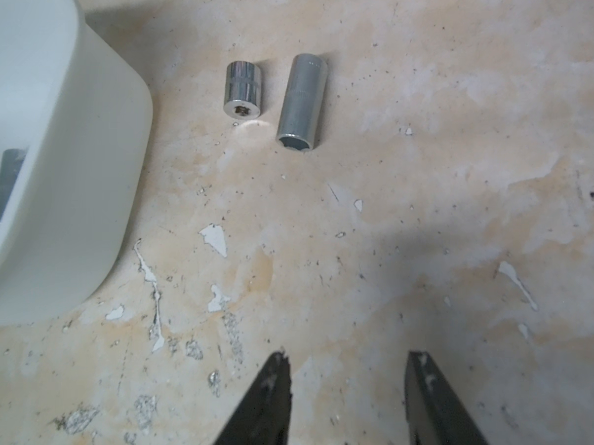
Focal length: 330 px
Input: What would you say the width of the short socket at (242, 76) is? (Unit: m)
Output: 0.019 m.
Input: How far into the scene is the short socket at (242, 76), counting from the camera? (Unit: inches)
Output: 7.2 in.
